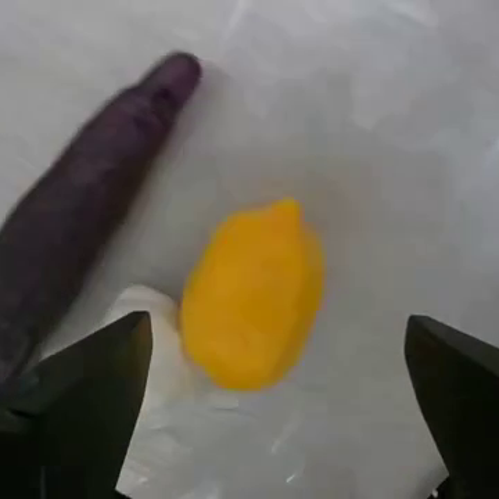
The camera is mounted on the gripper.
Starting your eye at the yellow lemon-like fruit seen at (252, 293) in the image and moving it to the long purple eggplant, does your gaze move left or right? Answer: left
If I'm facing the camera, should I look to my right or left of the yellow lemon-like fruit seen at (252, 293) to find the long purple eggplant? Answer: right
